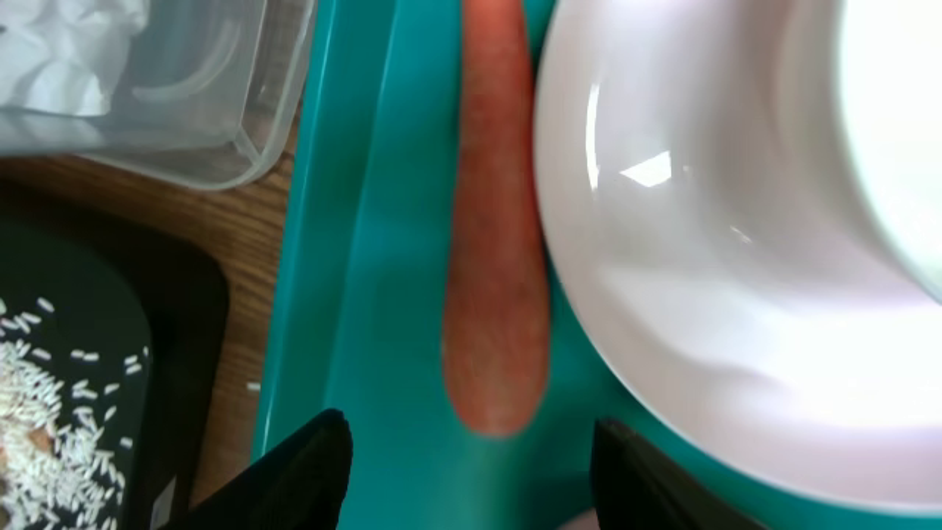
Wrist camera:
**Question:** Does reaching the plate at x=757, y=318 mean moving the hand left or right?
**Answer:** right

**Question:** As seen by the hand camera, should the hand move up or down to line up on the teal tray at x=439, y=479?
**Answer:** down

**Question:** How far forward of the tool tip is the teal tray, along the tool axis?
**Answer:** 42 millimeters

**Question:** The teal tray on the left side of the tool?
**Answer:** yes

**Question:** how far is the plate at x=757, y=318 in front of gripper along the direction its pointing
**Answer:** 42 millimeters

